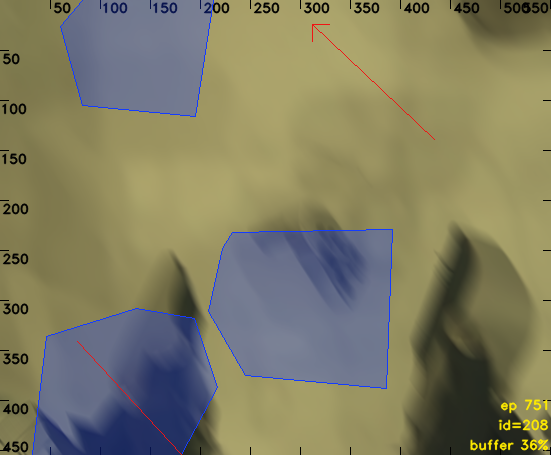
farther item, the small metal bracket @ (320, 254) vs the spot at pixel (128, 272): spot at pixel (128, 272)
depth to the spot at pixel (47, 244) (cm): 21.0
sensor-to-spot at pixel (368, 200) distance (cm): 14.5
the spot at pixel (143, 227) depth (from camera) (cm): 18.6
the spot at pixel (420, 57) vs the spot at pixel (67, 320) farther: spot at pixel (67, 320)
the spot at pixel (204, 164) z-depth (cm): 16.3
